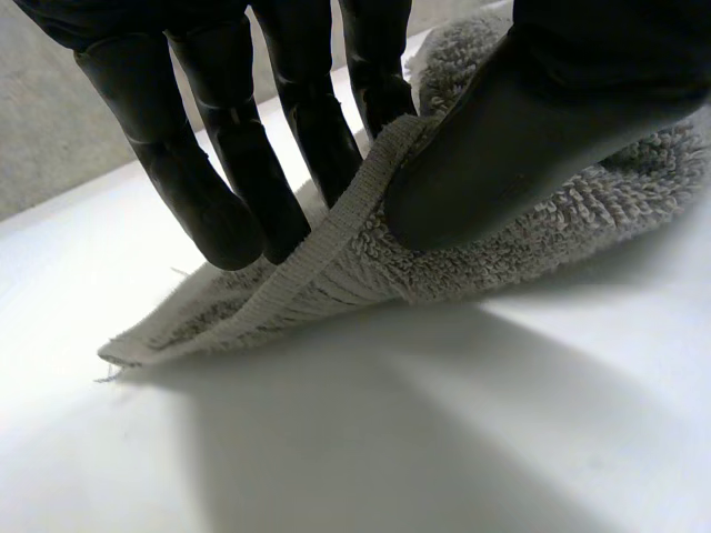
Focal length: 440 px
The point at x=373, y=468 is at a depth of seventeen centimetres.
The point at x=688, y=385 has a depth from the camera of seventeen centimetres.
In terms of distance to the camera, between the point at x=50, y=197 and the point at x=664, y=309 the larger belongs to the point at x=50, y=197.
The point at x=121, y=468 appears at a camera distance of twenty centimetres.
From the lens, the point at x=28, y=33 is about fifty-one centimetres away.
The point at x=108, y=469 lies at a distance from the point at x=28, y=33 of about fifty-six centimetres.
